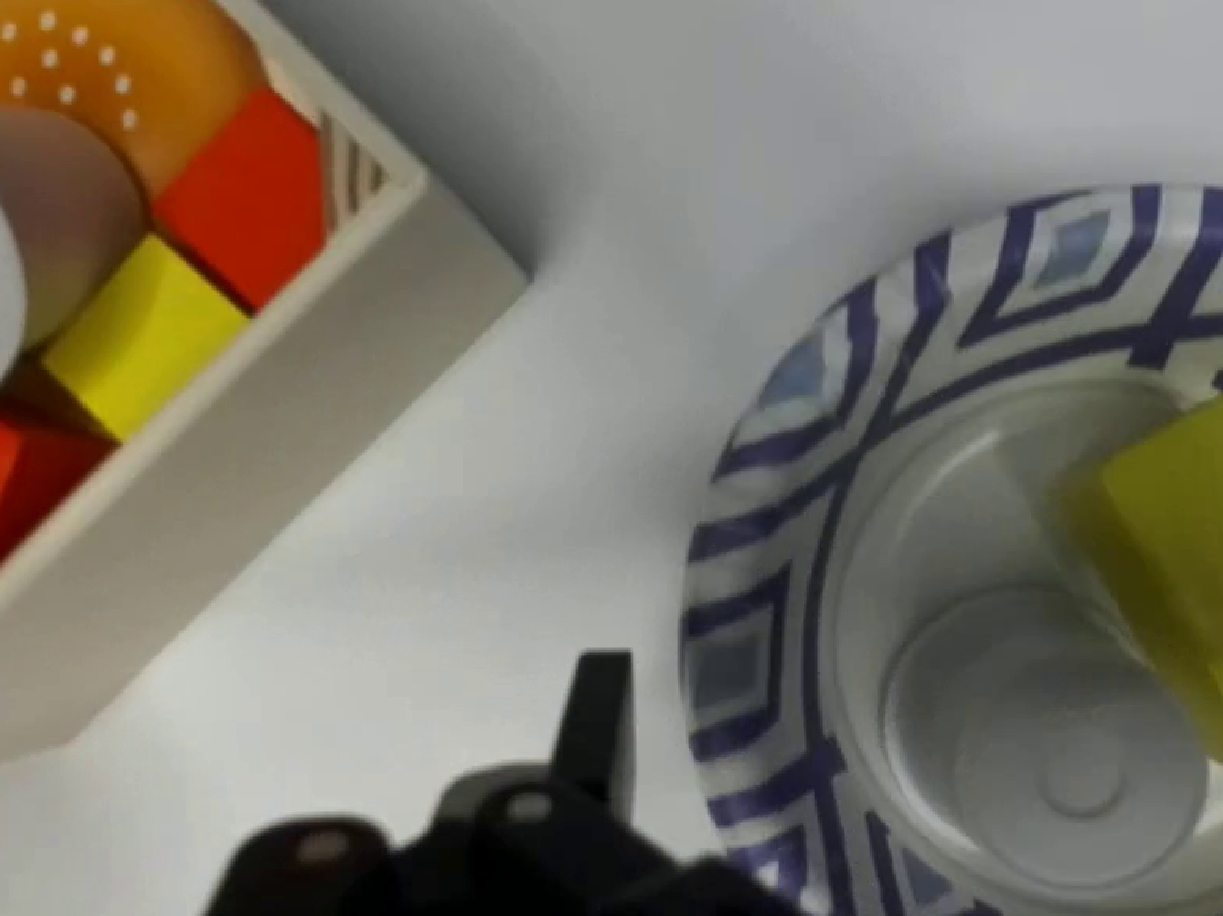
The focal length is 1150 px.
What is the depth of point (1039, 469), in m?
0.21
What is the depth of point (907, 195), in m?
0.22
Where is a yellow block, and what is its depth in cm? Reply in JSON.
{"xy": [151, 332], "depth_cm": 18.8}
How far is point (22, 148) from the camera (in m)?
0.17
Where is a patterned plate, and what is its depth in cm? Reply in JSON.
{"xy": [1200, 288], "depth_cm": 18.6}
